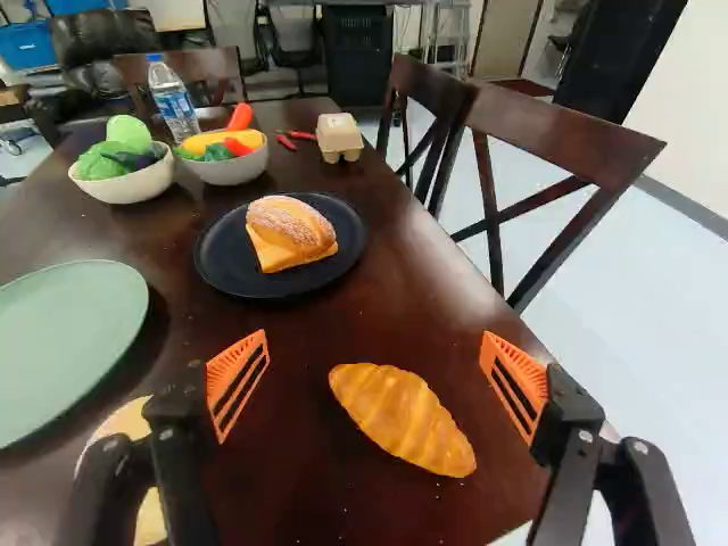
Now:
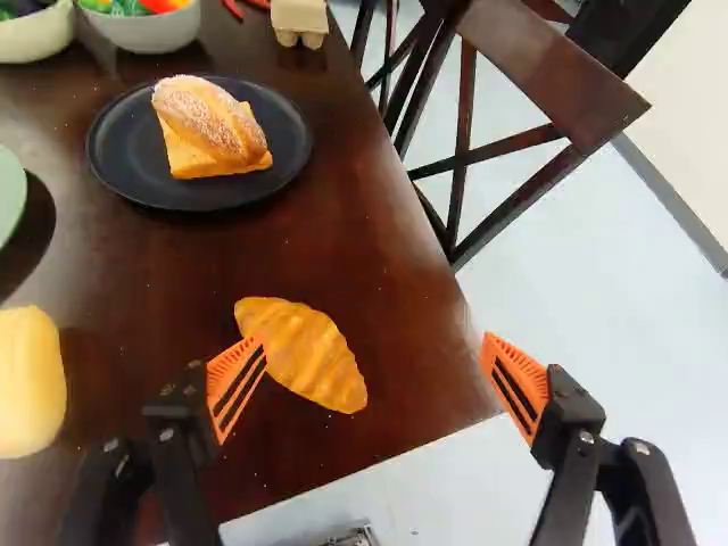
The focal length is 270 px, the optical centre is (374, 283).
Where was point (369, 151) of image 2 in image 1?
[415, 228]
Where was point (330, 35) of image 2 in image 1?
[364, 149]
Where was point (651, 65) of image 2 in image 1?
[642, 109]
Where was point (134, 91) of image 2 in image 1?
[226, 213]
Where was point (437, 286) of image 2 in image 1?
[511, 334]
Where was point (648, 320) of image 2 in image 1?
out of view
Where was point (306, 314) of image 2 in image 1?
[397, 375]
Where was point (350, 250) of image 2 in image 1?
[419, 312]
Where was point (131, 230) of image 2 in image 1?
[233, 319]
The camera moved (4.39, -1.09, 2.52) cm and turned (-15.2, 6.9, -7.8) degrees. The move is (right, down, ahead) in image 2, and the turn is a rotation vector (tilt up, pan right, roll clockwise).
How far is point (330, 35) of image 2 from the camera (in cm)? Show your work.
In image 1: (364, 149)
Lens distortion: small
Corrected for the turn = (364, 149) rotated by (15.2, -6.9, 7.8) degrees = (354, 39)
Shift in x = 354 - 330 = 24 px
Pixels from centre = 354 - 374 = -20 px
Depth = (focal length * move right - pixels from centre * move ahead) / shift = (270 * 4.39 - (-20) * 2.52) / 24 = (1185.3 - (-50.4)) / 24 = 1235.7 / 24 = 51.5 cm
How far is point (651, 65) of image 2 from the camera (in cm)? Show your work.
In image 1: (642, 109)
Lens distortion: too large to triangulate
Depth by eye ≈ 172.5 cm
